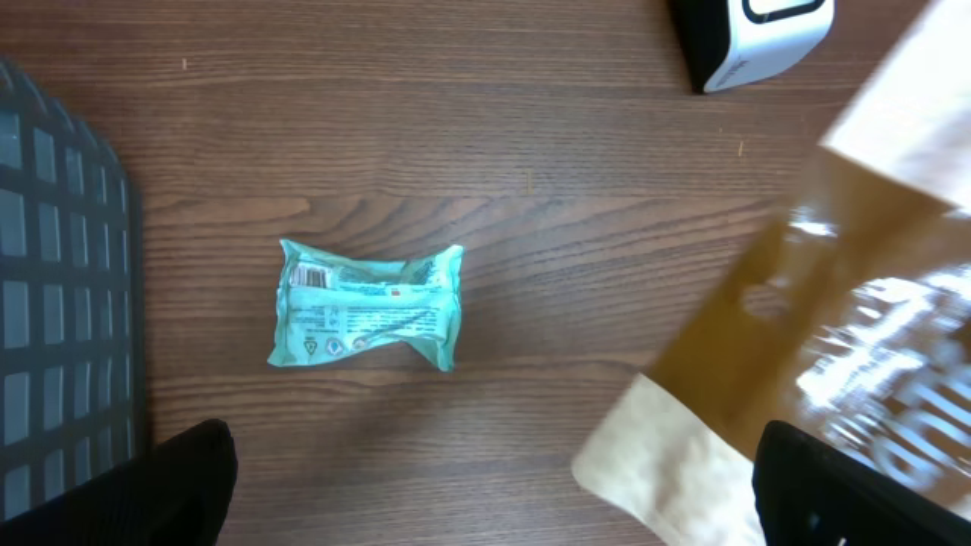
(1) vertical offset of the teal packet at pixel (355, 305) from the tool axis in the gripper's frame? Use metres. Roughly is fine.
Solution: 0.09 m down
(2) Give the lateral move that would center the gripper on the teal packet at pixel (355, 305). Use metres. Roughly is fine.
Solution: 0.09 m left
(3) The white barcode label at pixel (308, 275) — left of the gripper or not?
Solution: yes
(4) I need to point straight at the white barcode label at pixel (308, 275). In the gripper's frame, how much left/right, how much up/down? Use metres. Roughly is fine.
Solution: 0.12 m left, 0.07 m down
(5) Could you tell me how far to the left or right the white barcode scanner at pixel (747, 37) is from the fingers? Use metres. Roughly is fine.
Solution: 0.18 m right
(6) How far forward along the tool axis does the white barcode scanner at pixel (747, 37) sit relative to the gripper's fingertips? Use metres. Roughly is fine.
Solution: 0.32 m
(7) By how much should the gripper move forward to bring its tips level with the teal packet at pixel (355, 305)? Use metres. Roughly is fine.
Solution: 0.21 m
